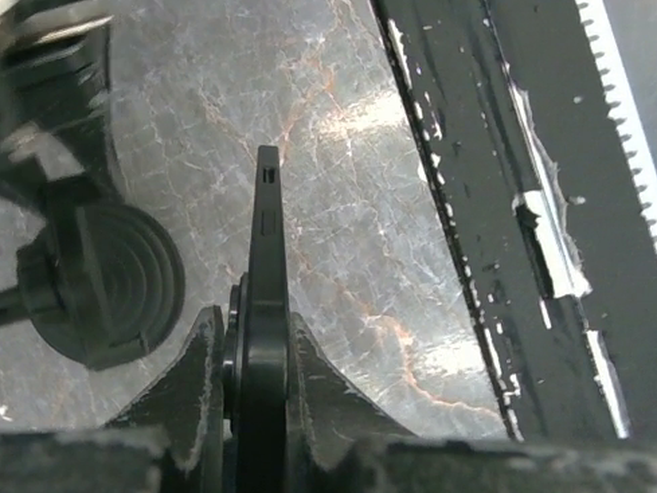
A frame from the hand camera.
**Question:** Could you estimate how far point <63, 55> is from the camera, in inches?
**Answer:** 5.0 inches.

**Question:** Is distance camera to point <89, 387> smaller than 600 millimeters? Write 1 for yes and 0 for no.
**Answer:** 1

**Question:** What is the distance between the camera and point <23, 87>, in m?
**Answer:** 0.128 meters.

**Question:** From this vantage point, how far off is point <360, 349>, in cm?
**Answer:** 38.8 centimeters.

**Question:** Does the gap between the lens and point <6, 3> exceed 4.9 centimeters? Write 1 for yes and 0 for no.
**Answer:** 1

